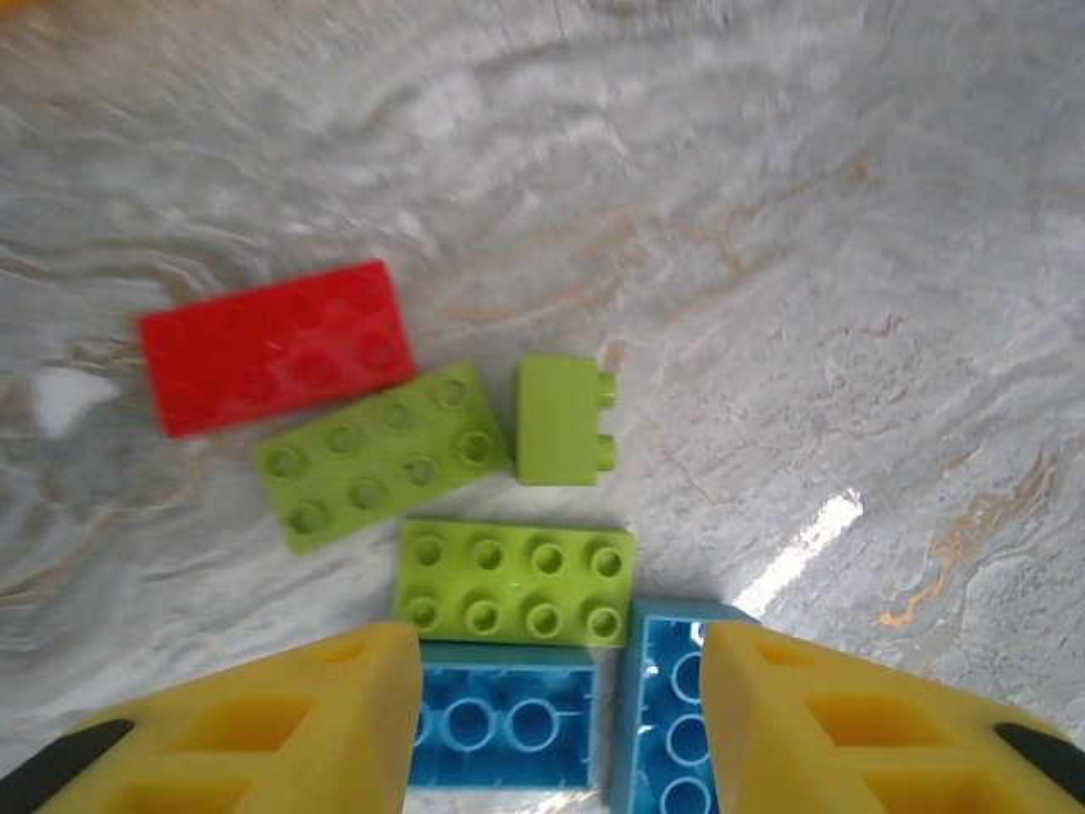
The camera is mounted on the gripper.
* **distance from the translucent lime-green studded plastic brick at pixel (x=477, y=580) to the light blue lego at pixel (x=506, y=716):** 34 mm
* **true length of the lime green lego at pixel (x=563, y=390):** 31 mm
* **the lime green lego at pixel (x=563, y=390) aperture needed:** 20 mm
* **length (the translucent lime-green studded plastic brick at pixel (x=477, y=580)):** 62 mm
